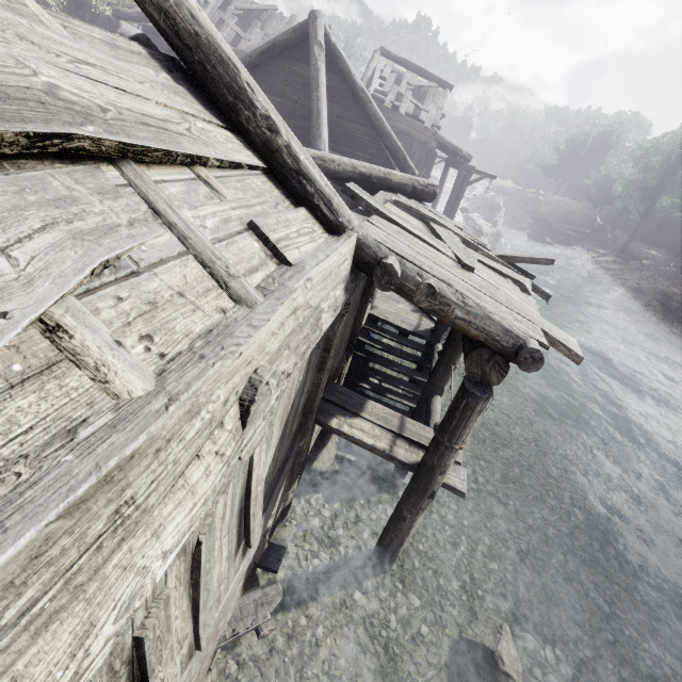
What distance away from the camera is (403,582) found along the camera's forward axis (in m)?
6.45

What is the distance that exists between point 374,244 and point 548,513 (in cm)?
890

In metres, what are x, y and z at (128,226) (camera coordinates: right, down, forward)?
(-1.02, -0.55, 1.64)

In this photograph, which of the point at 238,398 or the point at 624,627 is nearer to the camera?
the point at 238,398

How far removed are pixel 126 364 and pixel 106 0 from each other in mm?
26438

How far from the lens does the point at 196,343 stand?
164cm

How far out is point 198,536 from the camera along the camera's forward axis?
2113 mm

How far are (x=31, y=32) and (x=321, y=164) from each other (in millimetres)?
5023

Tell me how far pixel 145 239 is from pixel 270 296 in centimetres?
74

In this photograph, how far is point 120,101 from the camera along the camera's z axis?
189 cm

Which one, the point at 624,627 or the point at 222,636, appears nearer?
the point at 222,636

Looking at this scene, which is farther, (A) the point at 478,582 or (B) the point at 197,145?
(A) the point at 478,582

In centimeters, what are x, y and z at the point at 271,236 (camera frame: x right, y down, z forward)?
(-52, -78, 255)

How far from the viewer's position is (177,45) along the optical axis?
301 cm

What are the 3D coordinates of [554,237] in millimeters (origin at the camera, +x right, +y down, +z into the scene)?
(25944, -12616, 41406)

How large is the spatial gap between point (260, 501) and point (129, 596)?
205cm

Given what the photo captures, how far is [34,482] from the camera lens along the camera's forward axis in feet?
3.12

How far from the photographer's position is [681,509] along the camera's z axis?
1005cm

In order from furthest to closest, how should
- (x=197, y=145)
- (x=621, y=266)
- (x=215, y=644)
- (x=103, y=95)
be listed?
(x=621, y=266) > (x=215, y=644) > (x=197, y=145) > (x=103, y=95)

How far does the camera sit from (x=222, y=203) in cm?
240

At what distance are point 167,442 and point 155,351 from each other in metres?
0.41

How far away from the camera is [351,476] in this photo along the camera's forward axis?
7852mm

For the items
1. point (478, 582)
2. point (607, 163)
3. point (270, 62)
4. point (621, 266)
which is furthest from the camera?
point (607, 163)
